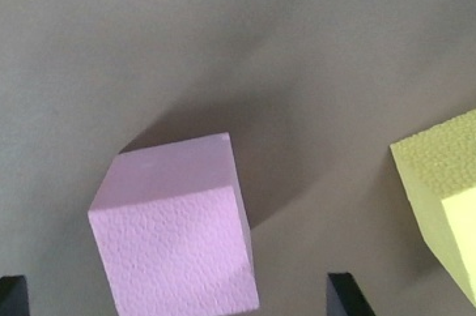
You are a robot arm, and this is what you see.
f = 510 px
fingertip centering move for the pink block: 0.004 meters left, 0.001 meters up
